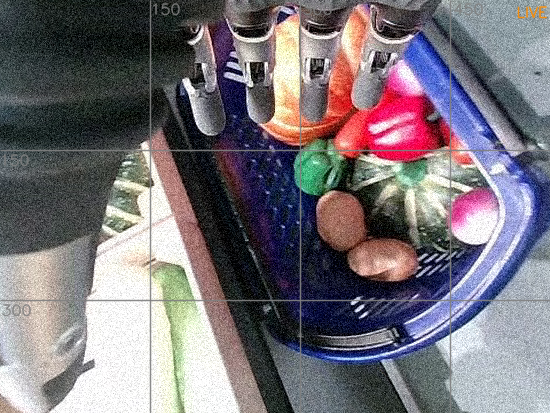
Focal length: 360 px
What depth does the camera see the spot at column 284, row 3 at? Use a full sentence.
In this image, the depth of the spot at column 284, row 3 is roughly 8.5 cm.
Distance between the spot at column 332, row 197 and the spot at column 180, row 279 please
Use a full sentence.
The spot at column 332, row 197 and the spot at column 180, row 279 are 22.8 cm apart.
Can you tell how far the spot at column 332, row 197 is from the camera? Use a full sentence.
The spot at column 332, row 197 lies at roughly 50.7 cm from the camera.
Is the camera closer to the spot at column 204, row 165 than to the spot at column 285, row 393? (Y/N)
N
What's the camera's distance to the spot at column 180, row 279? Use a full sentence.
The camera is separated from the spot at column 180, row 279 by 44.0 cm.
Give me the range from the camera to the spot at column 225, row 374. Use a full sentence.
The camera sees the spot at column 225, row 374 at a depth of 33.6 cm.
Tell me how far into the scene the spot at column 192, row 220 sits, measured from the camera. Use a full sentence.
The spot at column 192, row 220 is at a depth of 42.1 cm.
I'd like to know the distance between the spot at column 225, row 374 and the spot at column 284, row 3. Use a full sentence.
The spot at column 225, row 374 and the spot at column 284, row 3 are 32.5 cm apart.
